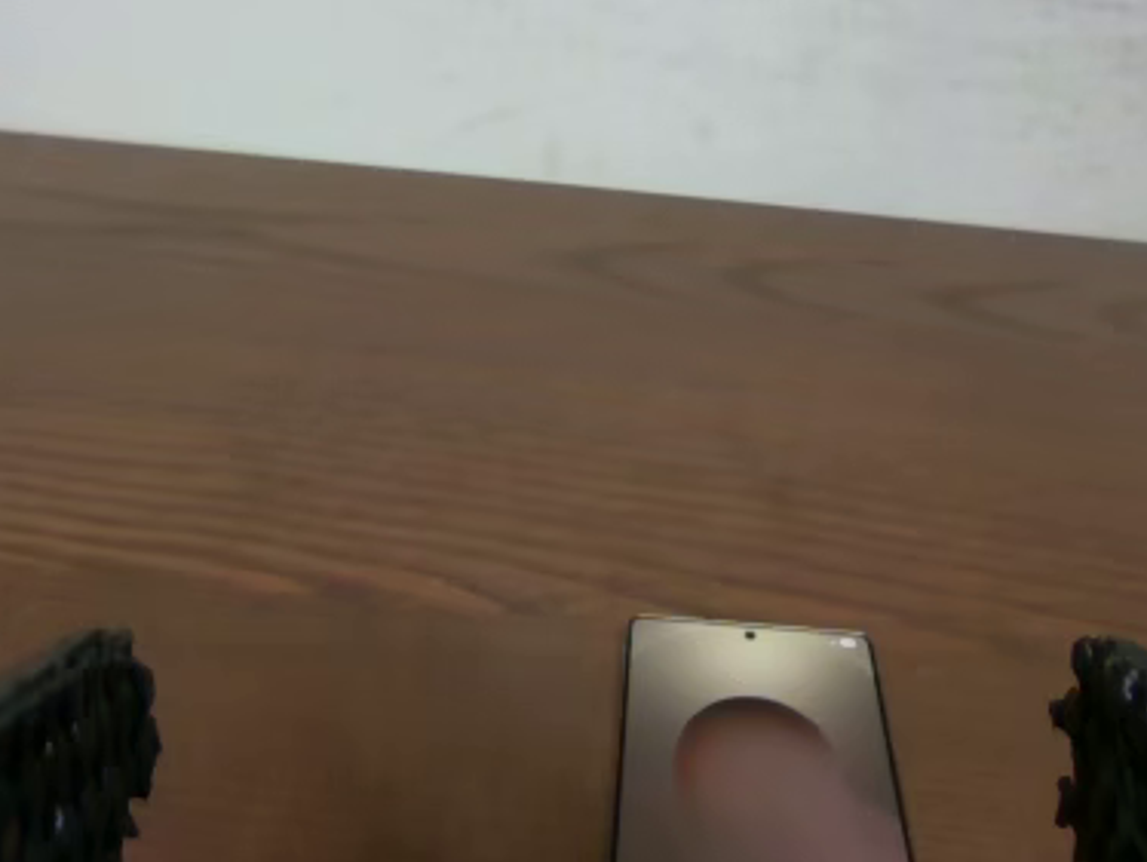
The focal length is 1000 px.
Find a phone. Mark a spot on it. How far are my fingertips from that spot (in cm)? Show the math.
Where the fingertips would meet: pixel (620, 693), depth: about 9.5 cm
Phone: pixel (755, 777), depth: about 26.9 cm
Ahead = object depth - fingertip depth = 26.9 - 9.5 = 17.4 cm
Right of the fingertips: about 3.5 cm
Down from the fingertips: about 8.5 cm
Distance = sqrt(ahead^2 + right^2 + down^2) = sqrt(17.4^2 + 3.5^2 + 8.5^2) = 19.7 cm
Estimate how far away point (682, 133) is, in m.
0.587
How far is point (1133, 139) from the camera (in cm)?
59.6
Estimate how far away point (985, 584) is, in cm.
35.0
